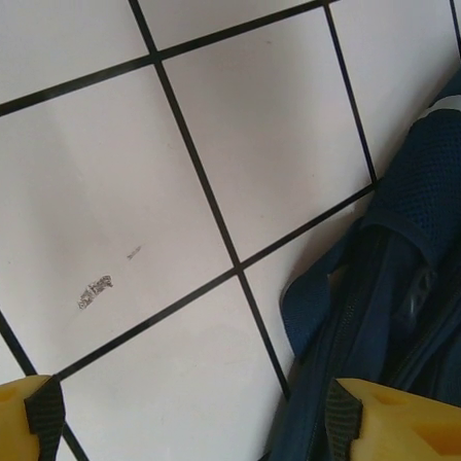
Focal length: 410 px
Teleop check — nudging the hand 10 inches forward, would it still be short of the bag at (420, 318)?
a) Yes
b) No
b

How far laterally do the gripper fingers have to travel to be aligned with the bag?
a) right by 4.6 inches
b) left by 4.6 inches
a

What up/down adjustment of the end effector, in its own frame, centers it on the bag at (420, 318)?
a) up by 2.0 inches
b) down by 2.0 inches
b

